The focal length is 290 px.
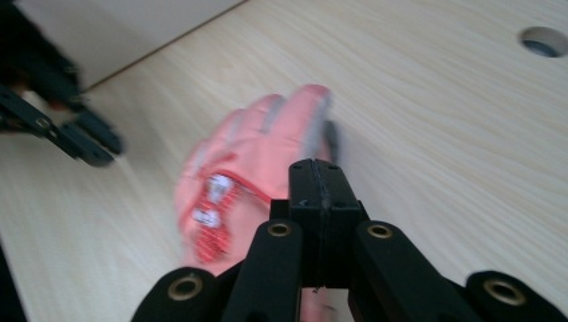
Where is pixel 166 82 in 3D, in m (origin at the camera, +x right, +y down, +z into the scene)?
(-0.127, -0.085, 0.317)

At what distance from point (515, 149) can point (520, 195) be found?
4.3 cm

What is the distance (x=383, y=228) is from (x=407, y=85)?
0.843 ft

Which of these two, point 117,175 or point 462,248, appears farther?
point 117,175

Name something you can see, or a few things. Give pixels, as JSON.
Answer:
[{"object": "glove", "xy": [255, 175]}]

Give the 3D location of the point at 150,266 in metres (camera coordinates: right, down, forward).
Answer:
(-0.101, 0.080, 0.221)

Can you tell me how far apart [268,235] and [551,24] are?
416 millimetres

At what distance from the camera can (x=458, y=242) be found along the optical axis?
0.702 ft

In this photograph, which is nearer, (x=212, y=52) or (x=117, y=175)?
(x=117, y=175)

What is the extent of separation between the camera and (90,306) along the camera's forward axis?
0.690 feet

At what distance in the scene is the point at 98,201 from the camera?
251 millimetres

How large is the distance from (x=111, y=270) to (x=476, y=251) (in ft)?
0.894

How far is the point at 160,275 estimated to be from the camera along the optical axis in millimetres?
217

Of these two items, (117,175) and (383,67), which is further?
(383,67)

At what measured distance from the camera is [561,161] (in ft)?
0.781

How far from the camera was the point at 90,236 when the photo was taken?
0.775 ft

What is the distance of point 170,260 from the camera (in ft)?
0.729

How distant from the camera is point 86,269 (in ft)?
0.734
